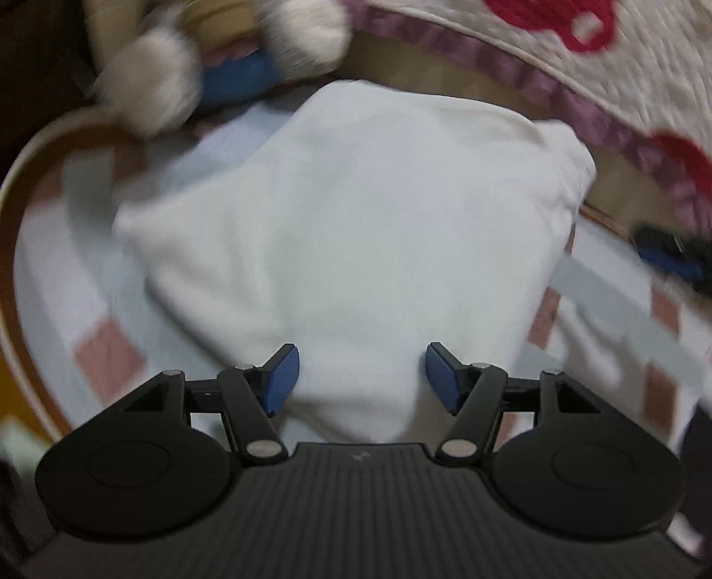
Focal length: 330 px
**Am I right that the white folded garment at 356,232 is closer to the camera than point 536,336, or not?**
yes

**Is the camera more than 12 centimeters away from the checked mat at 102,352?**
yes

**How far does point 86,364 lie from the point of view of this shot? Use cm.**
19.0 centimeters, roughly.

**From the camera's point of view, is point 189,238 more than 40 centimeters away?**
no

**What distance separates point 242,314 from the camera? Use cm.**
Point 242,314 sits about 15.8 centimeters away.

**Compare the depth of point 200,105 and point 569,101; which is closer to the camera?**
Should be point 569,101.

**How far from the camera would you say point 465,121 is? Use cm.**
Estimated at 26.4 centimeters.

**How far are point 465,121 and the white folded garment at 356,232 from each other? Use cm.**
17.1 centimeters

